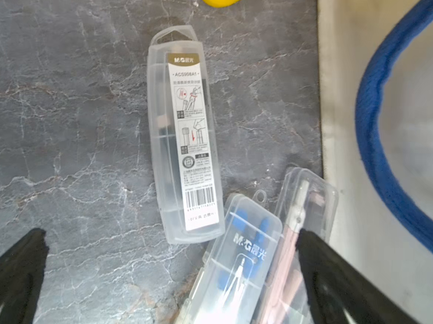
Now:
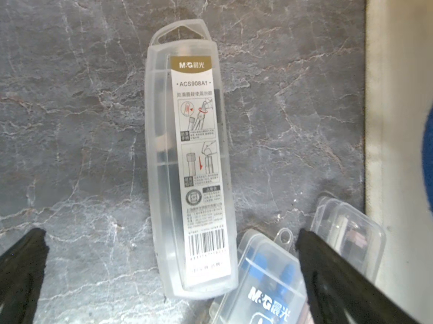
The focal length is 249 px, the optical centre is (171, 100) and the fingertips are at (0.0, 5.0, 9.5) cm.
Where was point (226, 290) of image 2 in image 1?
[216, 235]
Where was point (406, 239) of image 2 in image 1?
[354, 198]
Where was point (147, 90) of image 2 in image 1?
[149, 80]
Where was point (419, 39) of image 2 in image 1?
[355, 41]
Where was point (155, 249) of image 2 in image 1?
[159, 206]
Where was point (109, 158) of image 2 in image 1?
[119, 136]
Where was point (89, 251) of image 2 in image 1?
[105, 211]
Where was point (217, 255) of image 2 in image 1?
[208, 207]
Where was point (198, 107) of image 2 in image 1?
[190, 92]
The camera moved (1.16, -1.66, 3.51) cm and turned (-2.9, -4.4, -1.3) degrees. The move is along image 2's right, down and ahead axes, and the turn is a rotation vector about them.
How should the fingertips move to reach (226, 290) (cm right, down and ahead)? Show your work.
Match in image 1: (216, 235)
Lens distortion: small
Corrected for the turn = (216, 235) rotated by (2.9, 4.4, 1.3) degrees = (232, 222)
Shift in y = 222 - 290 = -68 px
Pixels from centre = 222 - 100 = 122 px
Depth = (focal length * move down - pixels from centre * move ahead) / shift = (249 * (-1.66) - 122 * 3.51) / (-68) = (-413.34 - 428.22) / (-68) = -841.56 / (-68) = 12.4 cm
Right of the camera ≈ 2.7 cm
Down from the camera ≈ 8.9 cm
Offset = (right, down, depth) - fingertips = (2.7, 8.9, 12.4) - (0.0, 5.0, 9.5) = (2.7, 3.9, 2.9) cm
Would the fingertips close on that exact spot? no
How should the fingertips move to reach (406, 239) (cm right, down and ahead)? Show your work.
Match in image 1: (354, 198)
Lens distortion: small
Corrected for the turn = (354, 198) rotated by (2.9, 4.4, 1.3) degrees = (379, 194)
Shift in y = 194 - 239 = -45 px
Pixels from centre = 194 - 100 = 94 px
Depth = (focal length * move down - pixels from centre * move ahead) / shift = (249 * (-1.66) - 94 * 3.51) / (-45) = (-413.34 - 329.94) / (-45) = -743.28 / (-45) = 16.5 cm
Right of the camera ≈ 15.5 cm
Down from the camera ≈ 8.7 cm
Offset = (right, down, depth) - fingertips = (15.5, 8.7, 16.5) - (0.0, 5.0, 9.5) = (15.5, 3.7, 7.0) cm
Would the fingertips close on that exact spot? no
